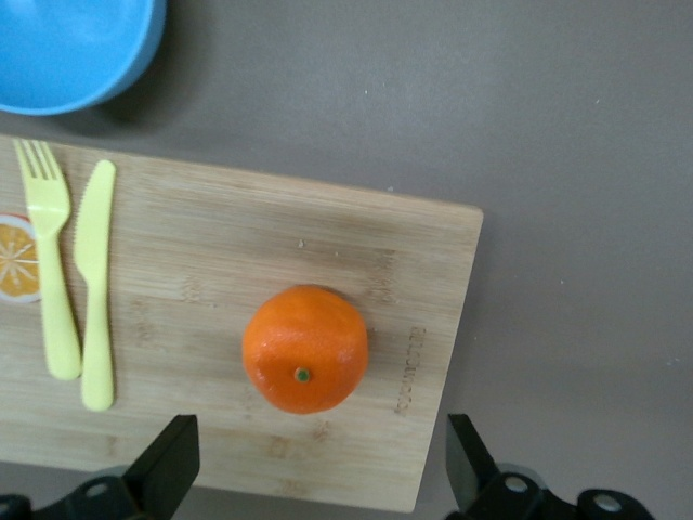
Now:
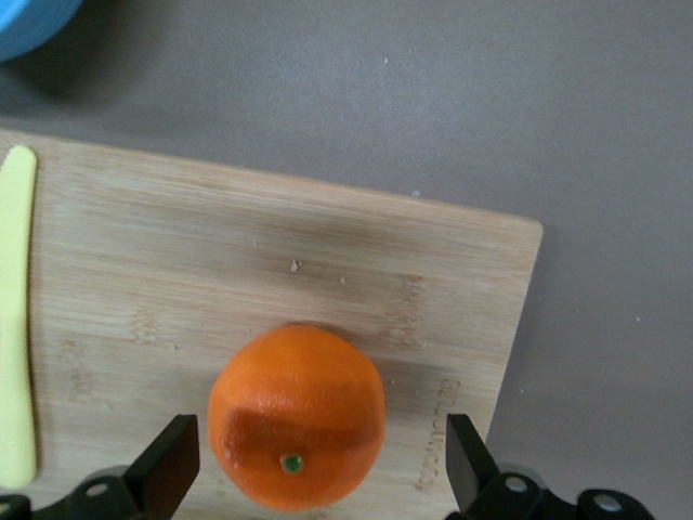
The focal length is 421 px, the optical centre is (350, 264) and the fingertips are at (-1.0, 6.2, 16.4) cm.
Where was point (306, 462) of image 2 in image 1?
[312, 375]
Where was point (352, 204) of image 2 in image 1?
[342, 197]
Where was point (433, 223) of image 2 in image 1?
[402, 211]
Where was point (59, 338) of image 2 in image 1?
[129, 299]
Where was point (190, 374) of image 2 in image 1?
[225, 325]
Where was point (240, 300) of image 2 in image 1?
[262, 269]
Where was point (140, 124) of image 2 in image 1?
[186, 141]
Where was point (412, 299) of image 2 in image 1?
[387, 267]
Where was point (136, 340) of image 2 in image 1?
[186, 300]
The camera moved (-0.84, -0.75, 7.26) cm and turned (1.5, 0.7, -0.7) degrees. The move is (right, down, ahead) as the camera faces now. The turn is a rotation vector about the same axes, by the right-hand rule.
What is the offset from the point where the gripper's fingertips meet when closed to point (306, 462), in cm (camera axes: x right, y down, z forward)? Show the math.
Same point in image 1: (312, 375)
Lens distortion: small
Corrected for the turn = (312, 375) rotated by (-1.5, -0.7, 0.7) degrees = (305, 387)
Shift in y = 387 − 462 = -75 px
Pixels from centre = 387 − 264 = 123 px
Depth = (focal length × move down − pixels from centre × move ahead) / shift = (421 × (-0.75) − 123 × 7.26) / (-75) = (-315.75 − 892.98) / (-75) = -1208.73 / (-75) = 16.1 cm
Right of the camera = (x − centre x) × depth / focal length = (306 − 350) × 16.1 / 421 = -1.7 cm
Down from the camera = (y − centre y) × depth / focal length = (462 − 264) × 16.1 / 421 = 7.6 cm
Offset = (right, down, depth) − fingertips = (-1.7, 7.6, 16.1) − (-1.0, 6.2, 16.4) = (-0.7, 1.4, -0.3) cm
Between the fingers? maybe
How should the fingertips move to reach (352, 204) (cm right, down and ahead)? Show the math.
Same point in image 1: (342, 197)
Lens distortion: small
Corrected for the turn = (342, 197) rotated by (-1.5, -0.7, 0.7) degrees = (338, 208)
Shift in x = 338 − 352 = -14 px
Pixels from centre = 338 − 350 = -12 px
Depth = (focal length × move right − pixels from centre × move ahead) / shift = (421 × (-0.84) − (-12) × 7.26) / (-14) = (-353.64 − (-87.12)) / (-14) = -266.52 / (-14) = 19.0 cm
Right of the camera = (x − centre x) × depth / focal length = (352 − 350) × 19.0 / 421 = 0.1 cm
Down from the camera = (y − centre y) × depth / focal length = (204 − 264) × 19.0 / 421 = -2.7 cm
Offset = (right, down, depth) − fingertips = (0.1, -2.7, 19.0) − (-1.0, 6.2, 16.4) = (1.1, -8.9, 2.6) cm
Between the fingers? no
